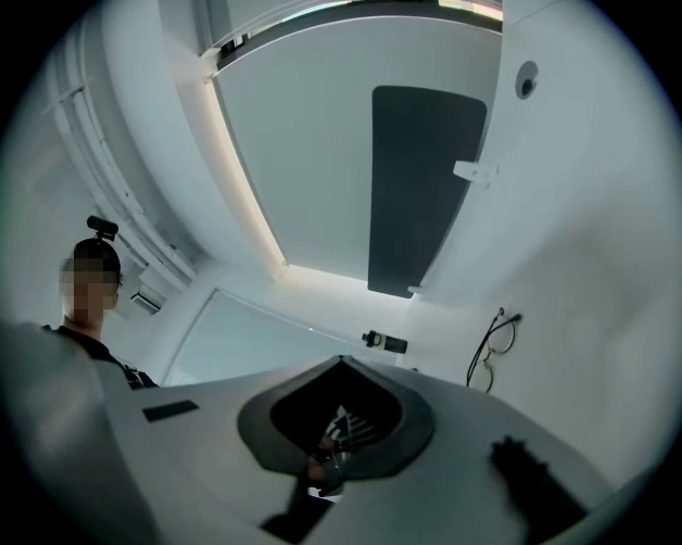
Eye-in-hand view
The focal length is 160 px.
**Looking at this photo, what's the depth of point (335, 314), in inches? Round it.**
Somewhere near 40 inches.

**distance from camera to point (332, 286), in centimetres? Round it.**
Its depth is about 110 centimetres.

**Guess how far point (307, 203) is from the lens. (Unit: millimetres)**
Estimated at 739 millimetres.

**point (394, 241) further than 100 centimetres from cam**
nope

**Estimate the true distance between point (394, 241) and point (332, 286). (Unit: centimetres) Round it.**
I get 65 centimetres.

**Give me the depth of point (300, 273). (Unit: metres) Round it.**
Its depth is about 1.19 metres.

